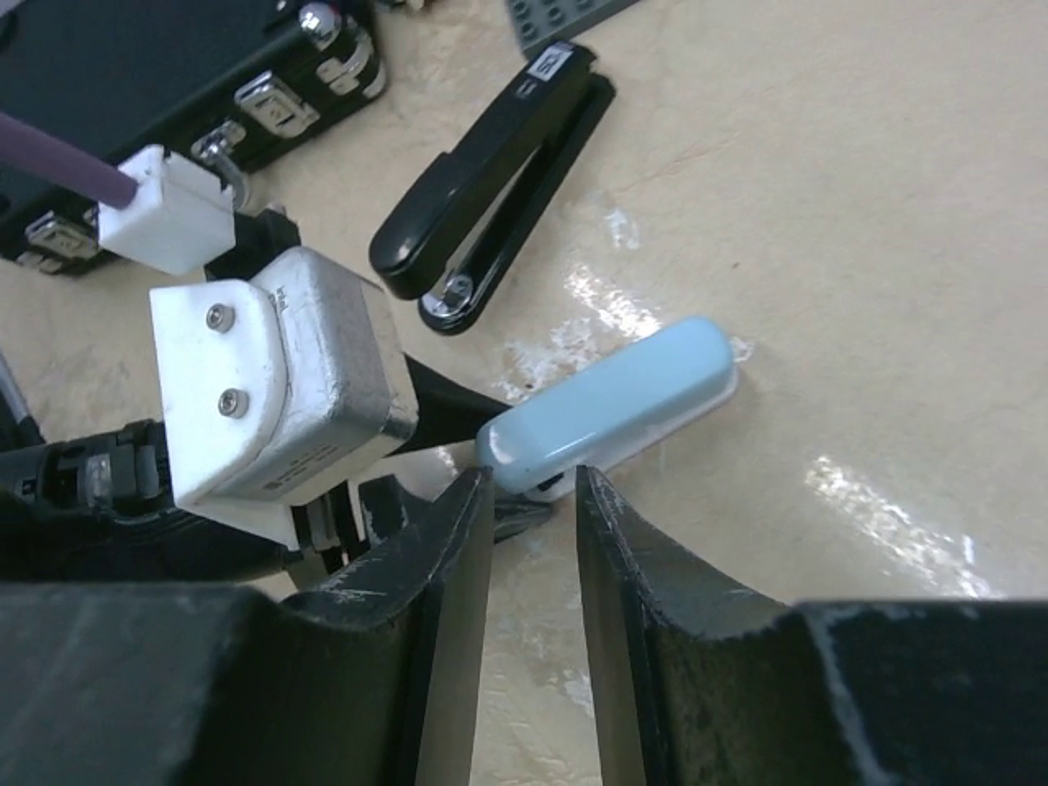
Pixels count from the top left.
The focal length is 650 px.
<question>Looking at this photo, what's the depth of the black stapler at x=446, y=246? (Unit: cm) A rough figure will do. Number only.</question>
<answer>29</answer>
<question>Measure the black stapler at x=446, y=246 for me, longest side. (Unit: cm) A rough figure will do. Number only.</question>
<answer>14</answer>
